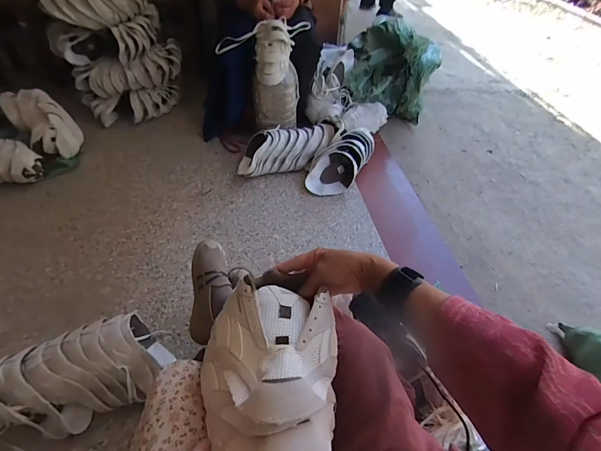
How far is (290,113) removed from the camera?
1438 millimetres

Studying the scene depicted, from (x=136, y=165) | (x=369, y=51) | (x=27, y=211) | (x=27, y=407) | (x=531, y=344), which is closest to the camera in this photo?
(x=531, y=344)

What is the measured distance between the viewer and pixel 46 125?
4.348 ft

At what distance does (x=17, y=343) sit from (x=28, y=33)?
1695mm

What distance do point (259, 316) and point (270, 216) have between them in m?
0.816

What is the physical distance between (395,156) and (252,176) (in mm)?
756

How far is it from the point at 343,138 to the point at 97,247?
0.996 meters

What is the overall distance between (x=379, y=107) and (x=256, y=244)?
3.123 feet

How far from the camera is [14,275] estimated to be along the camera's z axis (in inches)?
39.36

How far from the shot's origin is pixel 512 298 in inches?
41.50

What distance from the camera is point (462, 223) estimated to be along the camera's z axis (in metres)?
1.255

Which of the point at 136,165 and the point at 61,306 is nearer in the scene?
the point at 61,306

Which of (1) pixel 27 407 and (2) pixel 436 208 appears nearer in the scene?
(1) pixel 27 407

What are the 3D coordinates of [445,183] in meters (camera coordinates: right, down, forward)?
(0.618, -0.179, 1.403)

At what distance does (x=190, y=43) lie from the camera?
1746 mm

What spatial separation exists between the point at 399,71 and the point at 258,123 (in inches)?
29.95

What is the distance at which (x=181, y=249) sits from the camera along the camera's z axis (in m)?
1.092

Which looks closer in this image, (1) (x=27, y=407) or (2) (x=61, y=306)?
(1) (x=27, y=407)

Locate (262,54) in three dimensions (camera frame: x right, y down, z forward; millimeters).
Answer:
(-145, -647, 1248)

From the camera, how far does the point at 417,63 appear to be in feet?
5.244

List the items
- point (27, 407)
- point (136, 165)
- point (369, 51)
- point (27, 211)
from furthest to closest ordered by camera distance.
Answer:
point (369, 51) → point (136, 165) → point (27, 211) → point (27, 407)

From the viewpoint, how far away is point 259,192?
4.210 feet

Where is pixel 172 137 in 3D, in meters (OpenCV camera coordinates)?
(-0.600, -0.411, 1.543)
